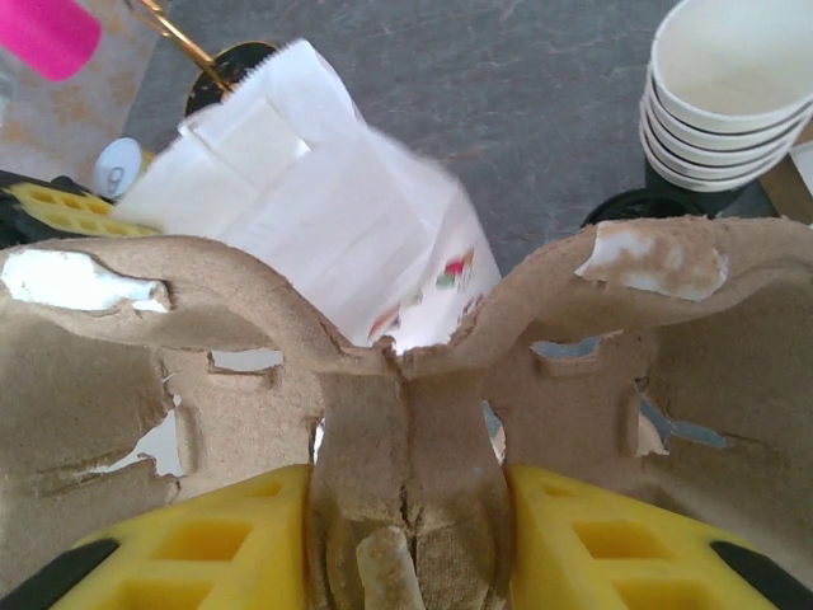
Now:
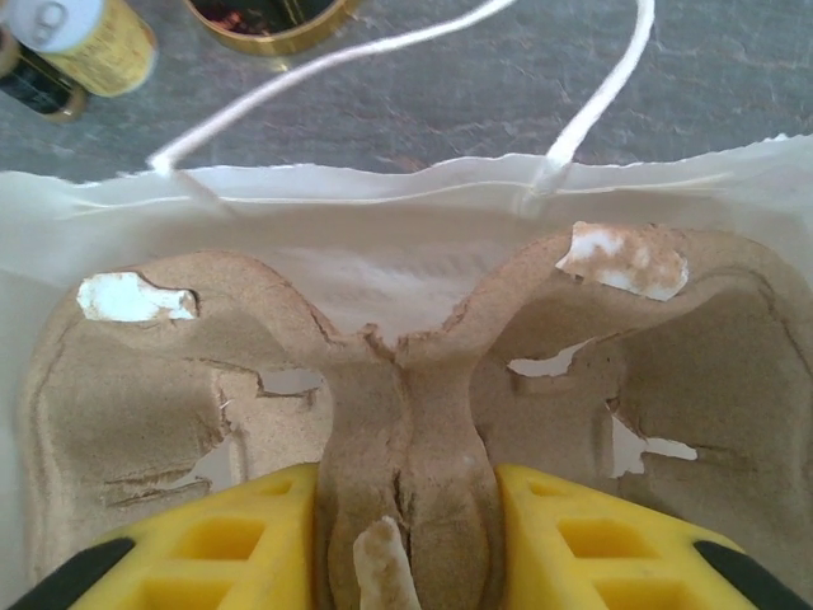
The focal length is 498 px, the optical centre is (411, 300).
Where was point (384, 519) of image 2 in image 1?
moved
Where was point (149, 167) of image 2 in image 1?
hidden
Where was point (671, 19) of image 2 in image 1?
[498, 44]
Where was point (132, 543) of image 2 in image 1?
on the gripper
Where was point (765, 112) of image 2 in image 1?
[578, 80]
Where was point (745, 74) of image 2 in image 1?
[557, 60]
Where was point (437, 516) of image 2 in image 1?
moved
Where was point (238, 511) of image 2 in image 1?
on the gripper
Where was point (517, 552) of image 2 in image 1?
on the gripper
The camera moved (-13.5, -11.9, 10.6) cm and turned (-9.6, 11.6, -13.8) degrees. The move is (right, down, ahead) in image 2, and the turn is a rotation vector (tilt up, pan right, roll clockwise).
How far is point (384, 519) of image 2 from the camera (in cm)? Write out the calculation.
Same point in image 1: it moved, so can't triangulate
Depth ~ 7.3 cm
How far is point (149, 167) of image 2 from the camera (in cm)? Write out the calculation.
Same point in image 1: hidden, so can't triangulate
Depth ~ 39.6 cm
